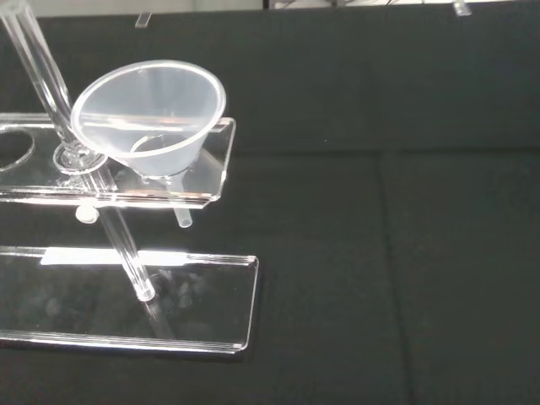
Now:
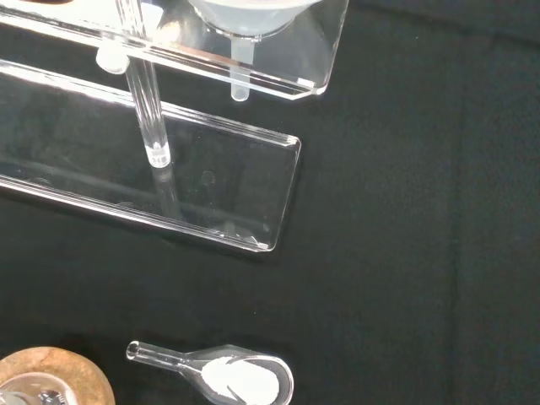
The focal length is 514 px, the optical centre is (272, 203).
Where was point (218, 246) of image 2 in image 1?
[202, 355]
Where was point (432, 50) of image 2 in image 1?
[353, 172]
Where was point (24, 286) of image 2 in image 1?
out of view
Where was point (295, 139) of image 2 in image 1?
[253, 258]
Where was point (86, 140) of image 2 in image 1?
[88, 292]
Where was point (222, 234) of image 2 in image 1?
[202, 344]
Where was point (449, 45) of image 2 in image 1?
[366, 166]
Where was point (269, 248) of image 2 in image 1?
[243, 346]
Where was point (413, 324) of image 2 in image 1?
[375, 389]
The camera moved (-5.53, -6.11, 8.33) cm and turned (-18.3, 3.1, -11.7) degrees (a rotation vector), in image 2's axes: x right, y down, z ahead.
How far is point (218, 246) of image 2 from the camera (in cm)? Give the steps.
In image 1: (202, 355)
Lens distortion: small
Corrected for the turn = (202, 355) rotated by (18.3, -3.1, 11.7) degrees = (164, 169)
Disparity in y = 169 − 246 = -77 px
Pixels from centre = 169 − 203 = -34 px
Depth = (focal length × move down − pixels from centre × move ahead) ÷ disparity = (514 × (-6.11) − (-34) × 8.33) ÷ (-77) = (-3140.54 − (-283.22)) ÷ (-77) = -2857.32 ÷ (-77) = 37.1 cm
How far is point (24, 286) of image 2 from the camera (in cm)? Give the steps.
In image 1: out of view, so can't triangulate
Depth by eye ≈ 33.8 cm
